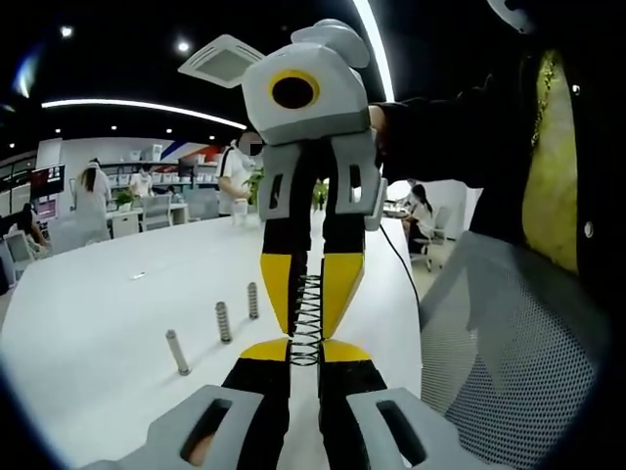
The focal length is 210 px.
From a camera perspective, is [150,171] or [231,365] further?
[150,171]

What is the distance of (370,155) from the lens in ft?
0.389

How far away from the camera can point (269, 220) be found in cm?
12.8

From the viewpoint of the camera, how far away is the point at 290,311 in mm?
112

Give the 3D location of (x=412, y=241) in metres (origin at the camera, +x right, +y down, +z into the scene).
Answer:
(1.588, -0.029, 2.893)

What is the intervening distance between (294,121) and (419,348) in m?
0.297

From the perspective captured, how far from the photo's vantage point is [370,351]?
23.5 cm

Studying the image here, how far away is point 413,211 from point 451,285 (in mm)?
2844

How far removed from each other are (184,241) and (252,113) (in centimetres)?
76.0

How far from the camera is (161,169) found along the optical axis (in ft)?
13.372

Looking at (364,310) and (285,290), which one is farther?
(364,310)

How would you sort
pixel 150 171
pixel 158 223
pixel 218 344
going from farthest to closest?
pixel 150 171 > pixel 158 223 > pixel 218 344

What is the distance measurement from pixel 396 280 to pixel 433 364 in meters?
0.266

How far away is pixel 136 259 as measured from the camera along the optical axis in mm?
472

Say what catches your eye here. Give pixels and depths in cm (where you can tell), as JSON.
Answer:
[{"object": "bare pin", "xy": [177, 353], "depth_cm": 16.0}, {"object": "spring", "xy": [305, 313]}]

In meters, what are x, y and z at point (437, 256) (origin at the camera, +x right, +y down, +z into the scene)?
(2.388, 0.236, 3.293)

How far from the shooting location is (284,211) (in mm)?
126

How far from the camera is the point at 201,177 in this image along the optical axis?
15.317 ft
